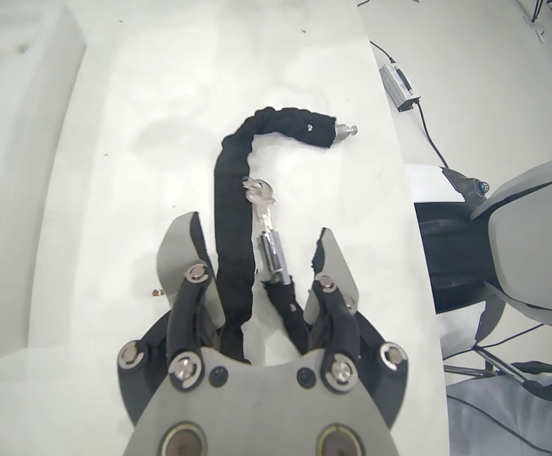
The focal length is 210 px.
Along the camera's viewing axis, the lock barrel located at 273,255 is 18.2 centimetres out.
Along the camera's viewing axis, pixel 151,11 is 22.4 centimetres out.
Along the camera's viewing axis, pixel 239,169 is 19.0 centimetres out.
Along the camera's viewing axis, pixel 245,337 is 17.9 centimetres out.
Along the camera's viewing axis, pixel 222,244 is 17.9 centimetres out.
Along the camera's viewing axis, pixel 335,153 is 24.0 centimetres out.
